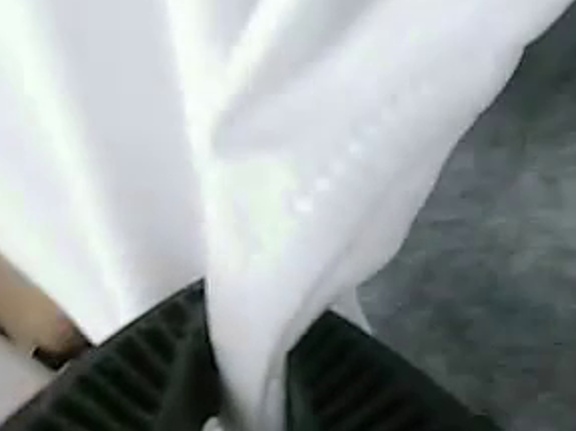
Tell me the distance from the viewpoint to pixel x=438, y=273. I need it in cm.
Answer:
20.2
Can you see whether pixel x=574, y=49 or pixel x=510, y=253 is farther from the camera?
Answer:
pixel x=510, y=253
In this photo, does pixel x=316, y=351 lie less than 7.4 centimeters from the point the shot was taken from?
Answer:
No.
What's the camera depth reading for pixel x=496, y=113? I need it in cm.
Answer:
17.2
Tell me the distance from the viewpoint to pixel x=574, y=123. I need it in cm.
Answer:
16.9
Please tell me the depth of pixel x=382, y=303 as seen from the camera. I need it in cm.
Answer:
21.3
